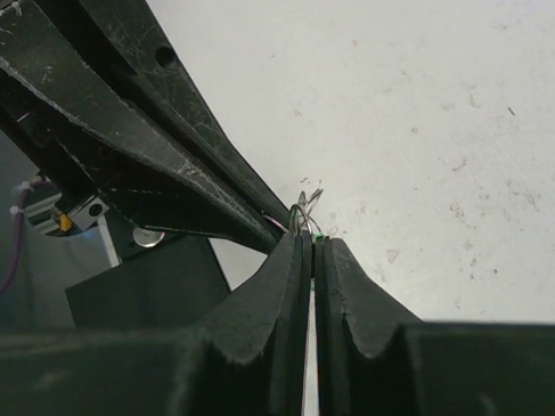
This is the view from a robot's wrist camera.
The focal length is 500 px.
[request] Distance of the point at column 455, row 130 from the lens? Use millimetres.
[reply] 505 millimetres.
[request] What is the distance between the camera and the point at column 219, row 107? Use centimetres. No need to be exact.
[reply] 54 centimetres.
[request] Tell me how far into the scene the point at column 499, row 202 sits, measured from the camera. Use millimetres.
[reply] 467 millimetres.
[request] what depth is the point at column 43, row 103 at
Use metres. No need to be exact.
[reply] 0.17 metres.
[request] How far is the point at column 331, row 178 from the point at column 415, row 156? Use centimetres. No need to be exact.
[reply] 9 centimetres.
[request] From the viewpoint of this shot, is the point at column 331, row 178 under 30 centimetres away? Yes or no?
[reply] No.
